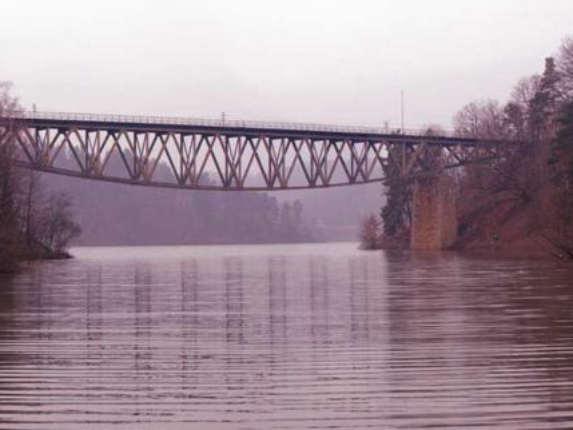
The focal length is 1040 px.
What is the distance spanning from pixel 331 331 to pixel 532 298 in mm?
11117

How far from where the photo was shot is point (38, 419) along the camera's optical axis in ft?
36.0

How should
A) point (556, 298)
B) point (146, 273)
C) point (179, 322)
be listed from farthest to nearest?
1. point (146, 273)
2. point (556, 298)
3. point (179, 322)

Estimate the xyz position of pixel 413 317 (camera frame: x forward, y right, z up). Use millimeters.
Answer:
(23325, 2822, -2273)

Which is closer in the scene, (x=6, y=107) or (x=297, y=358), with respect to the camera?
(x=297, y=358)

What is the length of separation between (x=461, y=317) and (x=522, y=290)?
11342 mm

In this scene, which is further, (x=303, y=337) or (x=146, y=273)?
(x=146, y=273)

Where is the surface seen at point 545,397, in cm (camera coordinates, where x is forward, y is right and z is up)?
(1188, 293, -206)

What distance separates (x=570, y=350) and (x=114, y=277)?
123ft

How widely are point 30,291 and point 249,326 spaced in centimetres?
1691

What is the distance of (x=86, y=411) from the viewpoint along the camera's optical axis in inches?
452

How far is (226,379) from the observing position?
13794mm

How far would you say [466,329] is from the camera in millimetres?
20210

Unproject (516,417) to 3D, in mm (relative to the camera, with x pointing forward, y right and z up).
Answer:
(10718, 2342, -2064)

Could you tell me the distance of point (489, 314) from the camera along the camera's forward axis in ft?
78.3

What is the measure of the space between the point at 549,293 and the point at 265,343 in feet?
52.9

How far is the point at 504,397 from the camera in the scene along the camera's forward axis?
11.9m

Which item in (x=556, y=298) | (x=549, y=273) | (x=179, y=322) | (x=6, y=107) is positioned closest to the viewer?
(x=179, y=322)

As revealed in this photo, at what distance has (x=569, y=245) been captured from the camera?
71450 mm

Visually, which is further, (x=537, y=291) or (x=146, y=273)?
(x=146, y=273)

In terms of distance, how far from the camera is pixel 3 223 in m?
55.2

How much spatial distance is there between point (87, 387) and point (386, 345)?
19.8ft

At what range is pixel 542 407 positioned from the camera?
11209 millimetres
